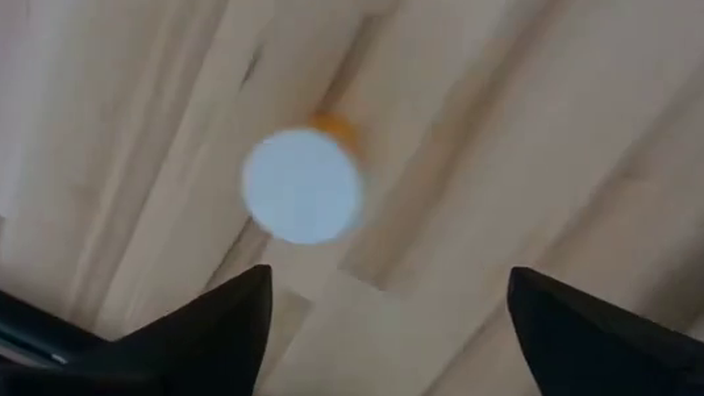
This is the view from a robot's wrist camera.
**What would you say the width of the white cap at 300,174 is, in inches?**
1.8 in

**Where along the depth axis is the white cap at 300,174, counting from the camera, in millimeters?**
160 mm

